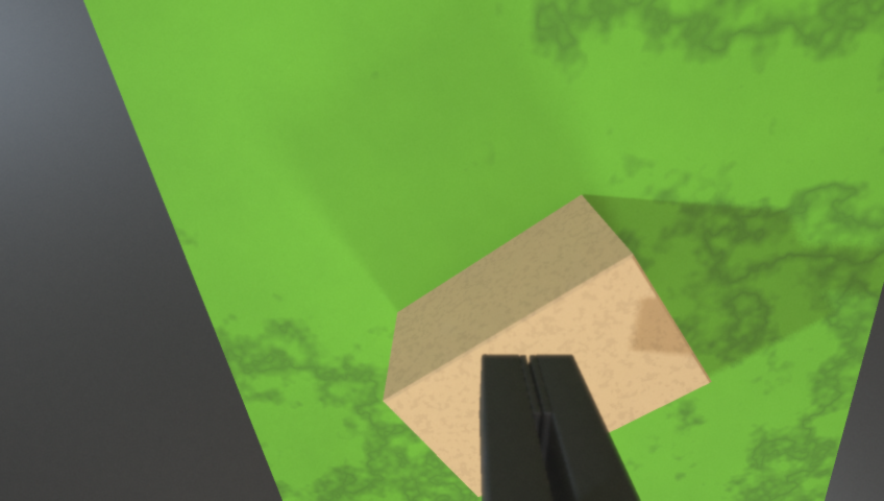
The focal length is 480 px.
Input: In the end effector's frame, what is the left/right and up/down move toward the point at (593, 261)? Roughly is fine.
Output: 0.03 meters right, then 0.01 meters up
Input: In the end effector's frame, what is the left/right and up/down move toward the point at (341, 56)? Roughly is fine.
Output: 0.06 meters left, then 0.07 meters up
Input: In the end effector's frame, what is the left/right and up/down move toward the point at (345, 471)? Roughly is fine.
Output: 0.07 meters left, then 0.14 meters down
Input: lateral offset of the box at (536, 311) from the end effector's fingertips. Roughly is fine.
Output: 0.01 meters right
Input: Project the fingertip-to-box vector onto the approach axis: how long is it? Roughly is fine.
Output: roughly 0.03 meters
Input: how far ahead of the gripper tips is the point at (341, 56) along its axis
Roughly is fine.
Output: roughly 0.09 meters
